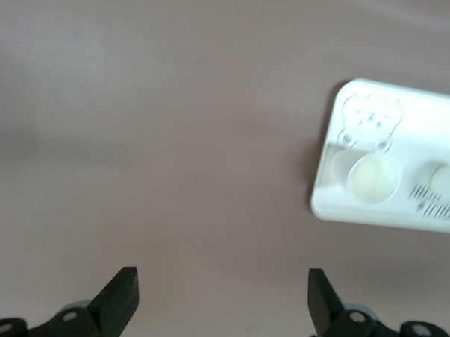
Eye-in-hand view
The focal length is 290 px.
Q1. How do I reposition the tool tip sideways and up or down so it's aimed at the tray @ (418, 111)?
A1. 29.0 centimetres to the right / 13.6 centimetres up

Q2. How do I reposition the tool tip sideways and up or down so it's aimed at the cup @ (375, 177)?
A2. 19.8 centimetres to the right / 3.6 centimetres up

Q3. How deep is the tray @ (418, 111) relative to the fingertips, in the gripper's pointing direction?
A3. 30.3 centimetres

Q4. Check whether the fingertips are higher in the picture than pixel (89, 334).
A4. yes

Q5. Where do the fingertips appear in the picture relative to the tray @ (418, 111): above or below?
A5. below

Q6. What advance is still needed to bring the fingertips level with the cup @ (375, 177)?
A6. 24.6 centimetres

